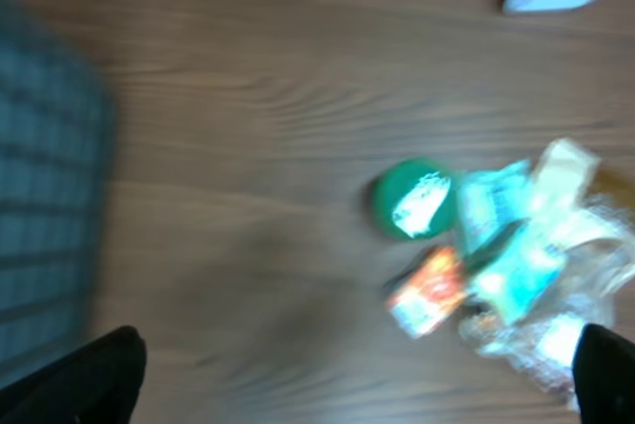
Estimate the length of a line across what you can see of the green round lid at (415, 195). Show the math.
Real size ≈ 6.2 cm
Endpoints: (415, 159), (415, 238)
Size in the image = 238 − 159 = 79 px
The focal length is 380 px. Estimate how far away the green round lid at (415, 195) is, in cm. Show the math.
Distance = focal length × real size / size in the image = 380 × 6.2 / 79 = 29.8 cm
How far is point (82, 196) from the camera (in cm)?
32.7
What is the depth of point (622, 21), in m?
0.399
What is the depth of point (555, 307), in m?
0.356
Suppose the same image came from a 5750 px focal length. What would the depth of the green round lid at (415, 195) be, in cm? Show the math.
Distance = focal length × real size / size in the image = 5750 × 6.2 / 79 = 451.3 cm
